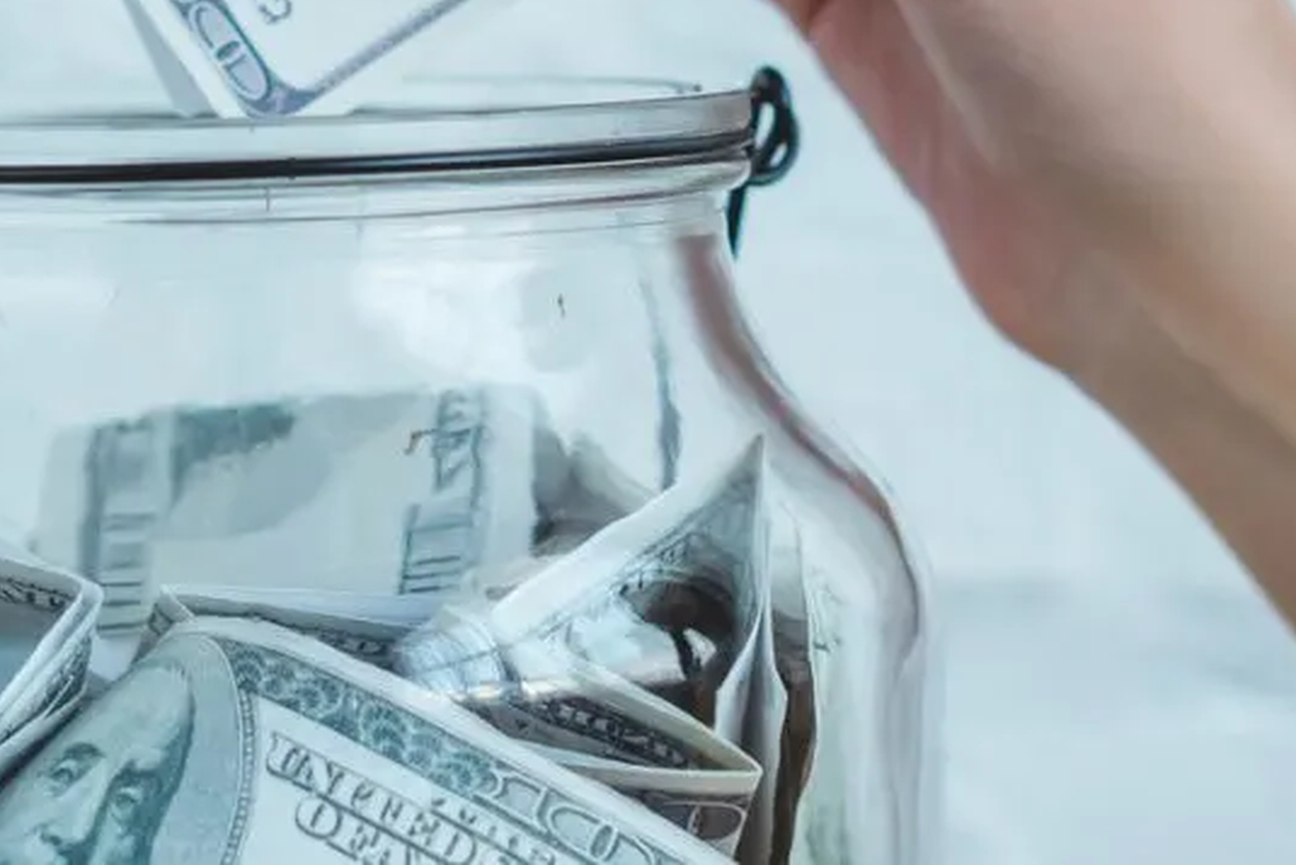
Input: What's the span of the metal wire clasp @ <766, 144> along its longest direction?
Output: 2.6 cm
Input: the depth at the metal wire clasp @ <766, 144>?
[1] 72.5 cm
[2] 25.5 cm
[3] 122.1 cm
[4] 43.0 cm
Output: 4
Input: Tell me how far into the scene the jar mouth sits, measured from the camera.
[1] 169.7 cm
[2] 37.1 cm
[3] 79.3 cm
Output: 2
